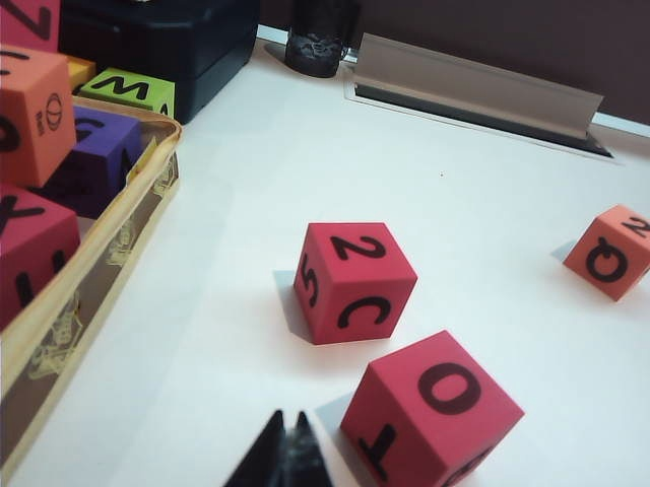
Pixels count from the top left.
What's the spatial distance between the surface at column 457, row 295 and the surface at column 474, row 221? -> 113 mm.
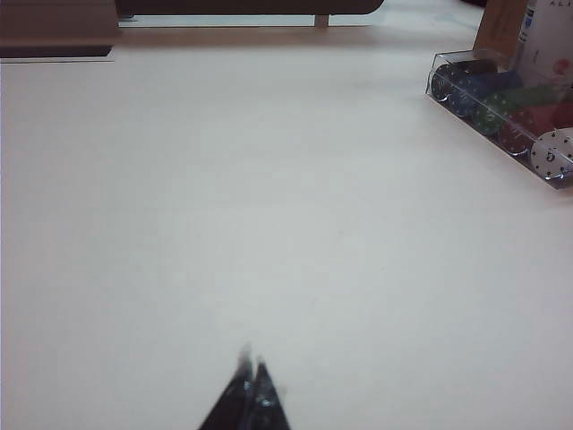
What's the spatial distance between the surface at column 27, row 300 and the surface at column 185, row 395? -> 120 mm.
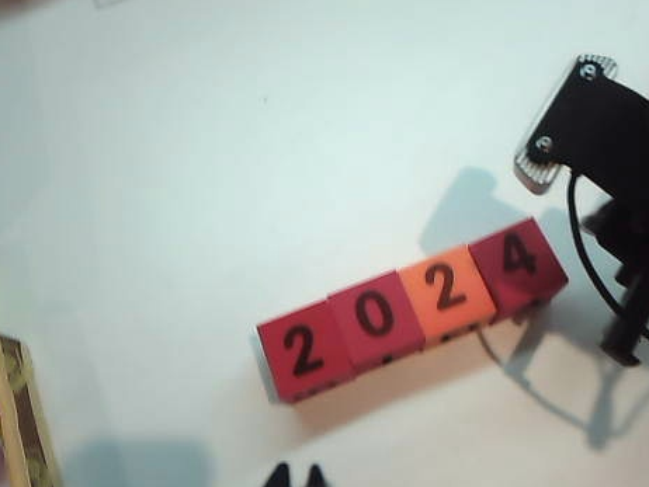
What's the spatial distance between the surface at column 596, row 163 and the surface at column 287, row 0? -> 357 mm.
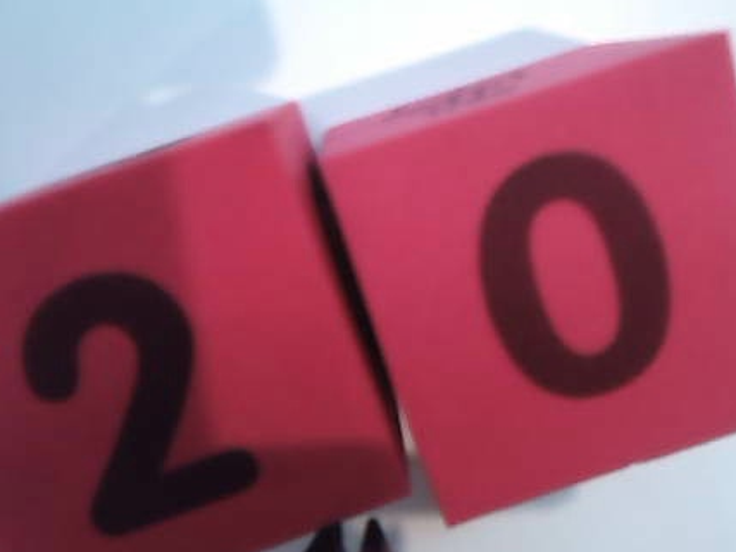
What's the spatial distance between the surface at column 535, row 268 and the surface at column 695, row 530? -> 99 mm.
